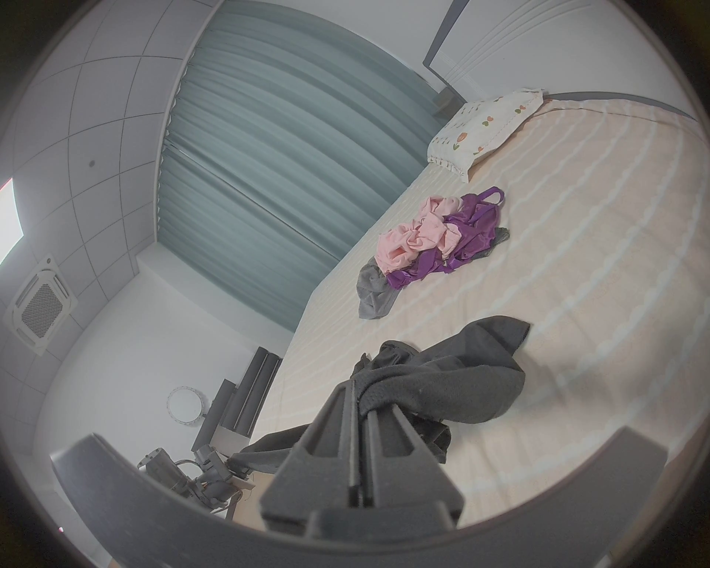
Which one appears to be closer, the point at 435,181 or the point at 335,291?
the point at 435,181

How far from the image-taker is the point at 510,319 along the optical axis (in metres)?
0.21

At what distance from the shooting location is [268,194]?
1625 millimetres

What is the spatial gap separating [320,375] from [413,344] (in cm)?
42.6

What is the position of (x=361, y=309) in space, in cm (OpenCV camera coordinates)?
(2.1, 8.2, 61.6)

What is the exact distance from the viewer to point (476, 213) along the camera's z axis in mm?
372

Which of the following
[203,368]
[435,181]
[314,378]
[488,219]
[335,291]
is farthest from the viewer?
[203,368]

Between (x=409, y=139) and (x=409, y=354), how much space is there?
5.051ft

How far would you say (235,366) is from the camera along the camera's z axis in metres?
2.37

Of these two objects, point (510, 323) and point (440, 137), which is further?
point (440, 137)

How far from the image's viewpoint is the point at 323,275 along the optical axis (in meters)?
2.15

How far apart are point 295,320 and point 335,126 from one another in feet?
7.98

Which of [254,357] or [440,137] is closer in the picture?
[440,137]

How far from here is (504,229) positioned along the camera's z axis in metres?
0.31

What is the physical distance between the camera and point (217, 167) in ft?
4.80

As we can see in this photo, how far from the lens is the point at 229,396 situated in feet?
6.25

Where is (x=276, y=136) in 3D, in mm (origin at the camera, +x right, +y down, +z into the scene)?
(-651, -1233, 1282)

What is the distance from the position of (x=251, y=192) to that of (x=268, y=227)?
1.314 ft

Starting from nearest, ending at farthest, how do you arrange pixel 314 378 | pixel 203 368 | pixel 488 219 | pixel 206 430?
pixel 488 219, pixel 314 378, pixel 206 430, pixel 203 368

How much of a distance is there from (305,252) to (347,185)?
82.2 cm

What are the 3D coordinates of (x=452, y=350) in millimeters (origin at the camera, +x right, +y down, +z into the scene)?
(138, 93, 246)

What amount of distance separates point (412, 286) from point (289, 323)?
104.02 inches

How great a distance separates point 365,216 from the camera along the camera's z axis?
5.446 ft
